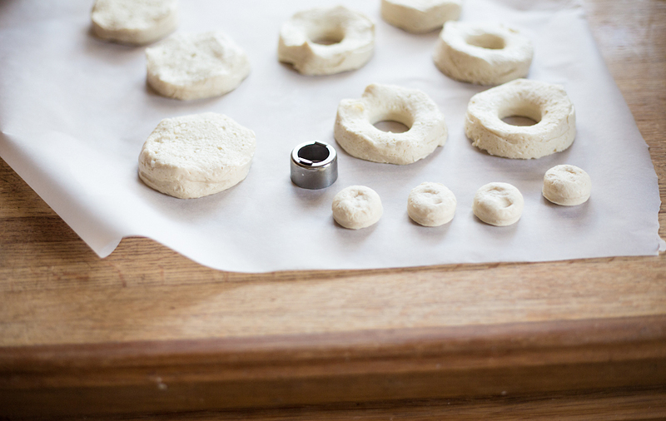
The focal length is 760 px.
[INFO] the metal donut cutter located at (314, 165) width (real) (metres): 0.032
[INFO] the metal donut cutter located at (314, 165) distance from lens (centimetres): 48.0
